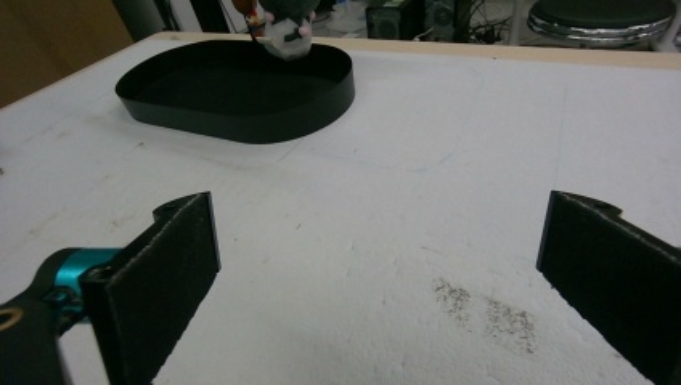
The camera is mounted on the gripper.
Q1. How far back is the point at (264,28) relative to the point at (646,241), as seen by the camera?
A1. by 30.6 centimetres

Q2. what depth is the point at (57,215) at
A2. About 28.9 centimetres from the camera.

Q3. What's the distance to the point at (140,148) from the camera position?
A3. That's 35.0 centimetres.

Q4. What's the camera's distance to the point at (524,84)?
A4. 32.7 centimetres, roughly.

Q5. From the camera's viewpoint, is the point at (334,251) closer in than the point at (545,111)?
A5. Yep.

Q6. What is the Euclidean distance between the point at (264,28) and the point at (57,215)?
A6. Just about 26.2 centimetres.

